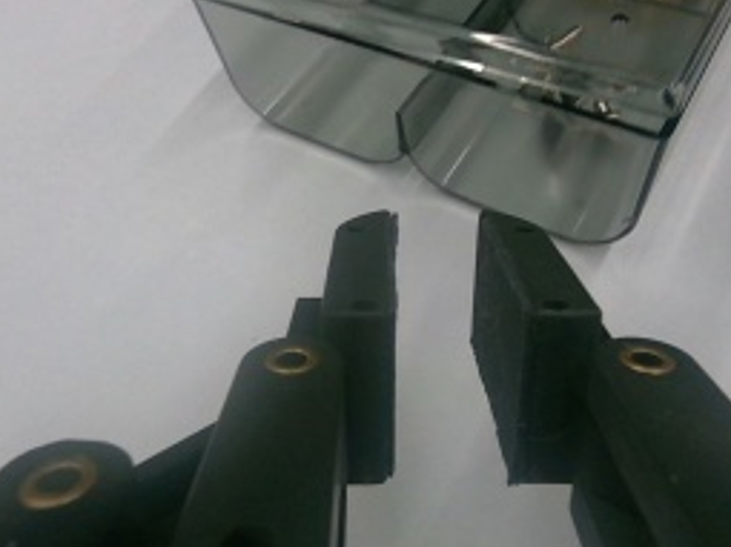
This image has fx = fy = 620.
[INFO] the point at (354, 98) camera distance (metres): 0.16
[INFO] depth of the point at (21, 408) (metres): 0.16
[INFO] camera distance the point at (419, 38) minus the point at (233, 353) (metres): -0.02
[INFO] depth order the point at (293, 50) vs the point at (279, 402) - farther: point at (293, 50)
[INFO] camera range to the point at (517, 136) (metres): 0.13
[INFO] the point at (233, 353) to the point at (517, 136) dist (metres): 0.08
